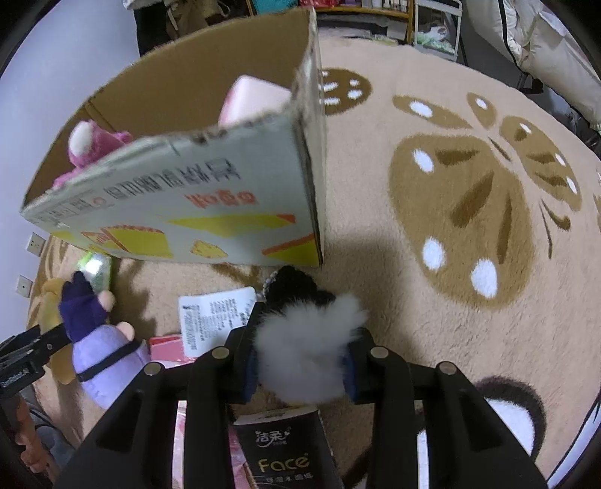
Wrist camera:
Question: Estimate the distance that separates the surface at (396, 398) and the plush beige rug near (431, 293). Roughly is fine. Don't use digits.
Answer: Ninety-five millimetres.

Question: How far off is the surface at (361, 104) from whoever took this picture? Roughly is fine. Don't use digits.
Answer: One hundred ninety-four millimetres.

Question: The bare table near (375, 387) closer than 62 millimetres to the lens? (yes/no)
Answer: No bare table in this image.

